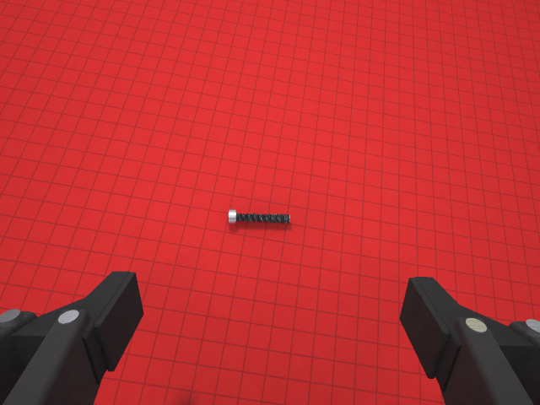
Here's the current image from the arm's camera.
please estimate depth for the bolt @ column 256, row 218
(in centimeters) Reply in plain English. Relative to the camera, the bolt @ column 256, row 218 sits at a depth of 18.1 cm.
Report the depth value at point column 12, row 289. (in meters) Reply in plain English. The distance from the camera to point column 12, row 289 is 0.162 m.
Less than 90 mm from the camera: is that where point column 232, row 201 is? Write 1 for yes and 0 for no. 0
